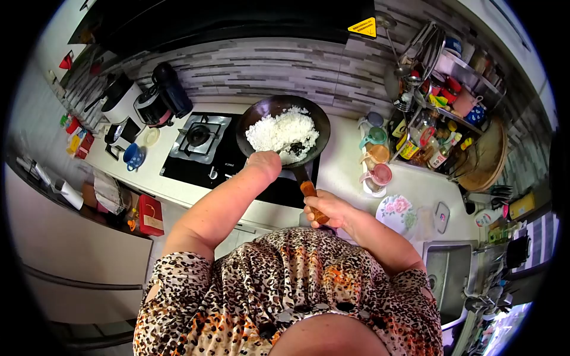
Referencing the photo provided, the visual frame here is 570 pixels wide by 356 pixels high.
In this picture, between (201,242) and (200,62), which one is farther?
(200,62)

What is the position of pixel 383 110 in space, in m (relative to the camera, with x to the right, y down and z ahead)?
(0.485, -0.310, 0.768)

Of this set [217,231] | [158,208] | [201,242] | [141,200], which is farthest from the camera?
[158,208]

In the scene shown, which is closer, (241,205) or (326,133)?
(241,205)

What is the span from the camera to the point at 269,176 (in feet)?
1.366

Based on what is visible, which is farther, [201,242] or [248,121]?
[248,121]

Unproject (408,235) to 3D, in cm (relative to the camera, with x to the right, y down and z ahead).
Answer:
(49.8, 25.1, 58.2)

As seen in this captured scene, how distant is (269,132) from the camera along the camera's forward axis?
702mm

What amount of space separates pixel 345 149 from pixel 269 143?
338mm

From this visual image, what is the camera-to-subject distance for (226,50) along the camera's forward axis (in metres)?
0.629

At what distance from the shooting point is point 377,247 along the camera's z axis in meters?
0.335

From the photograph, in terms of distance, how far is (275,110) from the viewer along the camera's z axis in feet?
2.406

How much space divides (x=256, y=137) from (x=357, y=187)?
0.443 m

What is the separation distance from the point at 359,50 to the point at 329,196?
0.551m

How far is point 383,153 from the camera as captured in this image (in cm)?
64.6

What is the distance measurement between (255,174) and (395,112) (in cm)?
77.3

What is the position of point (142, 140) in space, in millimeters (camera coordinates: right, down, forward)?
(-857, -199, 841)

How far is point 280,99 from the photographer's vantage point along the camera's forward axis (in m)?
0.717

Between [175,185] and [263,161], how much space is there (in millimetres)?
524

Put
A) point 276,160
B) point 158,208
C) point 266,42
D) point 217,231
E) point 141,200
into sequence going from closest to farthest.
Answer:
point 217,231 → point 276,160 → point 266,42 → point 141,200 → point 158,208

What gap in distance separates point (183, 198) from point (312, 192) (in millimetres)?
567

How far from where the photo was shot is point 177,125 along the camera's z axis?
2.806 ft

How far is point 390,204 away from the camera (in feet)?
2.110
